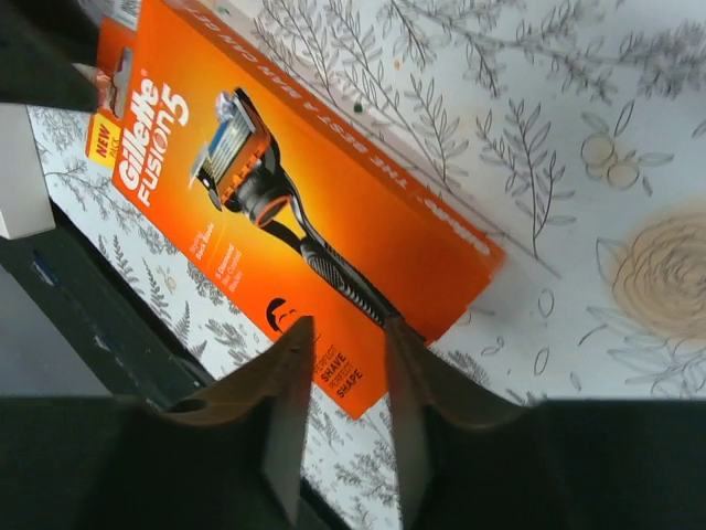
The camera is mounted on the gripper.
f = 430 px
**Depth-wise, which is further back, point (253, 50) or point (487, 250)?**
Point (253, 50).

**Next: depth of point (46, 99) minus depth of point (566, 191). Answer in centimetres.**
~3.5 centimetres.

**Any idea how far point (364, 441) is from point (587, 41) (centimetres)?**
~20.2 centimetres.

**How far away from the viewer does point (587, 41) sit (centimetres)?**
~12.3 centimetres.

